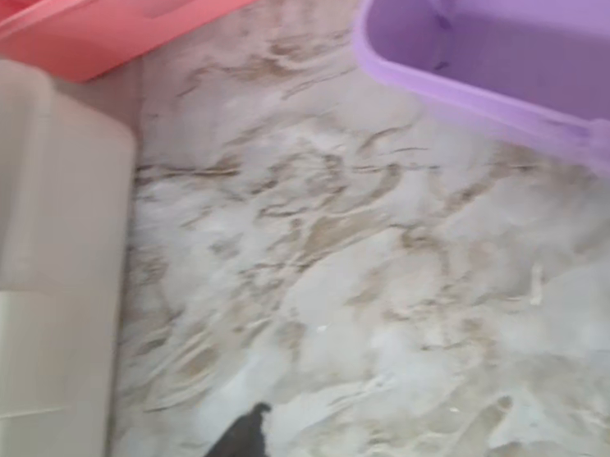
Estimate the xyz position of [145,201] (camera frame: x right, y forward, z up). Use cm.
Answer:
(-9.1, 37.3, 1.8)

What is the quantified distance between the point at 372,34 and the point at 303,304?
0.455 feet

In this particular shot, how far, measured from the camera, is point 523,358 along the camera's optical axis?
24.4 centimetres

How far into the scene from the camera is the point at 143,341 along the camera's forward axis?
13.93 inches

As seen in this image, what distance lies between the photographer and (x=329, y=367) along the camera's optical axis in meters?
0.29

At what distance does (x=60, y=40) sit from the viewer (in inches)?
14.03

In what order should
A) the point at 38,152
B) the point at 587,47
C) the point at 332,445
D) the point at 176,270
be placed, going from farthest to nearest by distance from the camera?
the point at 176,270 → the point at 38,152 → the point at 332,445 → the point at 587,47

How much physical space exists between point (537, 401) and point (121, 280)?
9.60 inches

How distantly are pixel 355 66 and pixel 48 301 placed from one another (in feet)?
0.61

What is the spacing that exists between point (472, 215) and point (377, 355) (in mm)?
78

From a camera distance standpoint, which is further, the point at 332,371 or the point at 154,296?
the point at 154,296

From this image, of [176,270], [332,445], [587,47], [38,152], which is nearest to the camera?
[587,47]

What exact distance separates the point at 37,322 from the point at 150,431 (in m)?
0.08

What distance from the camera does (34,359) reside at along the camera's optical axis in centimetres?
30.0

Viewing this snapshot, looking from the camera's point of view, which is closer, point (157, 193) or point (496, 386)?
point (496, 386)

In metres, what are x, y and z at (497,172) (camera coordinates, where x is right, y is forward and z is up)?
(0.095, 0.260, 0.025)

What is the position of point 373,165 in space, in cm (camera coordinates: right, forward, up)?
(3.7, 29.5, 3.2)

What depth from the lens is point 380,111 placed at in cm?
29.8

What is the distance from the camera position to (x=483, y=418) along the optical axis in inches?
9.85

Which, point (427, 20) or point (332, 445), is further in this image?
point (332, 445)

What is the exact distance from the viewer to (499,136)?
0.26 meters

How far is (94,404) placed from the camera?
341 millimetres

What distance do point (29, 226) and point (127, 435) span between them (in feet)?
0.39
